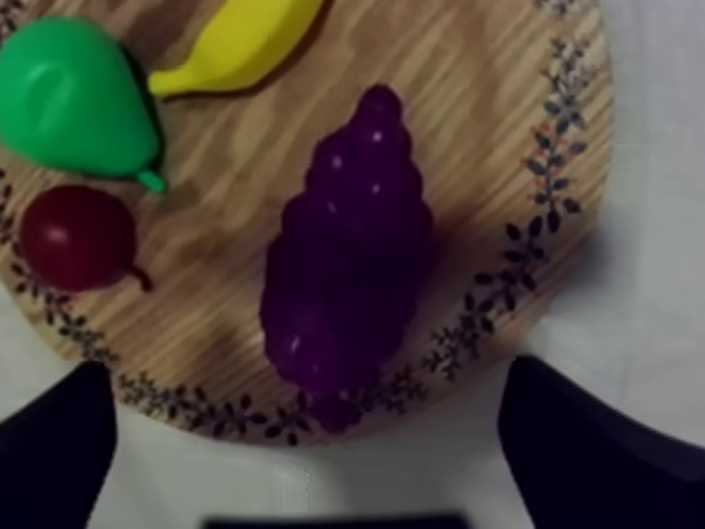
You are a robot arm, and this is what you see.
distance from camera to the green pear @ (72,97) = 210mm.
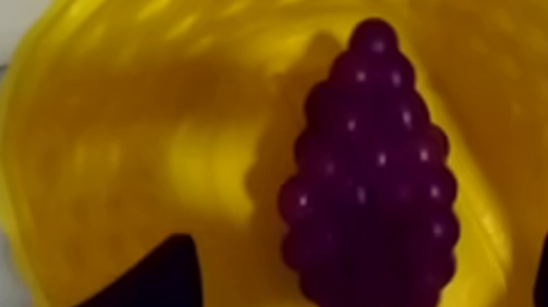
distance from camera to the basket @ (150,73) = 237mm.
